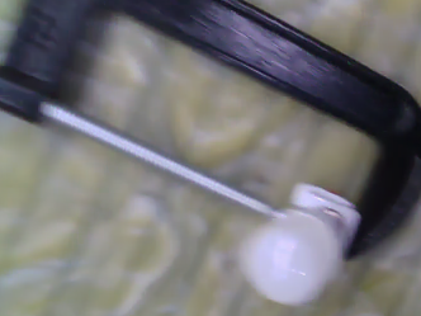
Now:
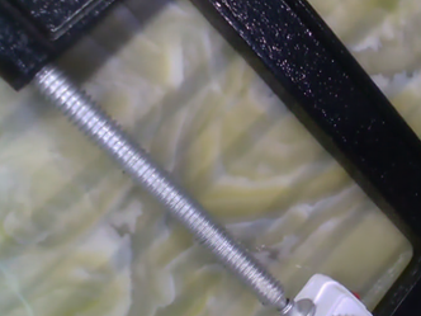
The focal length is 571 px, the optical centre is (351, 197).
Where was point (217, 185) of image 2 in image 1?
[198, 143]
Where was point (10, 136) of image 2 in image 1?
[56, 157]
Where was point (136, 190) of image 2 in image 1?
[147, 166]
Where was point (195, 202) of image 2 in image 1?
[185, 161]
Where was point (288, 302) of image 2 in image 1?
[281, 210]
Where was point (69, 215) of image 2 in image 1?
[111, 195]
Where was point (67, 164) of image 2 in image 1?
[97, 163]
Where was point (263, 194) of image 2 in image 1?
[236, 139]
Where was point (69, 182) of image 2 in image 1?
[102, 174]
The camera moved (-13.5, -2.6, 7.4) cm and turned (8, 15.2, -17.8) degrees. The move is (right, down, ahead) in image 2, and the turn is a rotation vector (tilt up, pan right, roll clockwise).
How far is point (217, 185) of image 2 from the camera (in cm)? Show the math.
Match in image 1: (198, 143)
Lens distortion: small
Without the rotation = (198, 143) rotated by (-8, -15.2, 17.8) degrees = (38, 147)
Parallax in x = 38 − 217 = -179 px
Pixels from centre = 38 − 351 = -313 px
Depth = (focal length × move right − pixels from centre × move ahead) / parallax = (571 × (-13.5) − (-313) × 7.4) / (-179) = (-7708.5 − (-2316.2)) / (-179) = -5392.3 / (-179) = 30.1 cm
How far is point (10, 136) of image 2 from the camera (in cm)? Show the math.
Match in image 1: (56, 157)
Lens distortion: small
Without the rotation = (56, 157) rotated by (-8, -15.2, 17.8) degrees = (-143, 105)
Parallax in x = -143 − 10 = -153 px
Pixels from centre = -143 − 351 = -494 px
Depth = (focal length × move right − pixels from centre × move ahead) / parallax = (571 × (-13.5) − (-494) × 7.4) / (-153) = (-7708.5 − (-3655.6)) / (-153) = -4052.9 / (-153) = 26.5 cm
